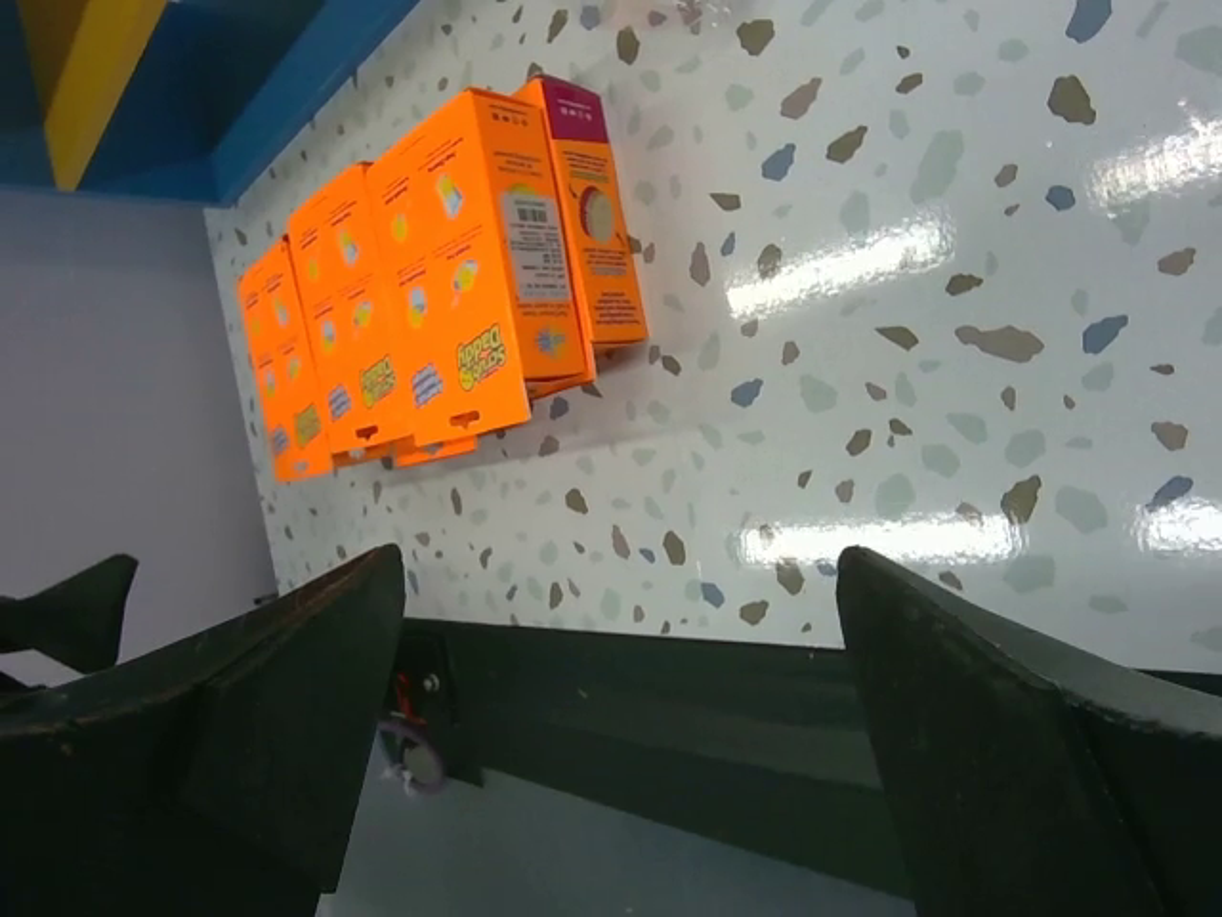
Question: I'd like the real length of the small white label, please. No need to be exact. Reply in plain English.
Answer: I'd guess 0.05 m.

